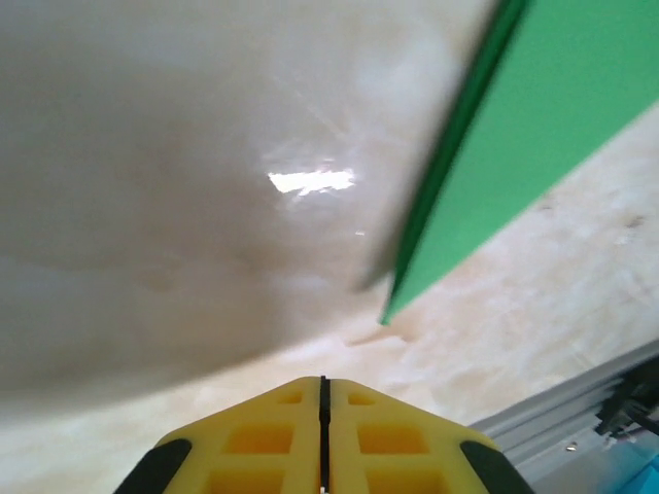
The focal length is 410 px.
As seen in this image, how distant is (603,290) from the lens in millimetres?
178

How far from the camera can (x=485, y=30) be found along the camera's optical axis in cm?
7.8

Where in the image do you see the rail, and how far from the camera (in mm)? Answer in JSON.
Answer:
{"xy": [577, 407], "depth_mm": 269}

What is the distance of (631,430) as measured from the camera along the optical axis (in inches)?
15.30

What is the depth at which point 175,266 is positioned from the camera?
76mm

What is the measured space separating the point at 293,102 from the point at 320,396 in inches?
2.19

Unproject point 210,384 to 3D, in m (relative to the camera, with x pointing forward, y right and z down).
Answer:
(0.098, -0.027, 0.032)

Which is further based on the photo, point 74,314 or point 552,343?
point 552,343

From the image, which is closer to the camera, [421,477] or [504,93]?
[421,477]

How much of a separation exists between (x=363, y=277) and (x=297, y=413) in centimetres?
3.9

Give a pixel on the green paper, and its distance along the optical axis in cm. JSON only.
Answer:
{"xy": [515, 134], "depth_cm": 9.7}

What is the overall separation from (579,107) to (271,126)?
0.08 m

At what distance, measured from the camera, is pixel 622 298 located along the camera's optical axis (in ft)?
0.64

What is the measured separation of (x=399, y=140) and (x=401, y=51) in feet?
0.06

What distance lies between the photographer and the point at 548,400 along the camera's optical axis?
230 millimetres

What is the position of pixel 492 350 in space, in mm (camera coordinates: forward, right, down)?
(159, 67, 39)

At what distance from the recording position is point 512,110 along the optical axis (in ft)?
0.30

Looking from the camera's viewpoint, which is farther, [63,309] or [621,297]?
[621,297]

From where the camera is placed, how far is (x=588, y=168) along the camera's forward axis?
12.0cm
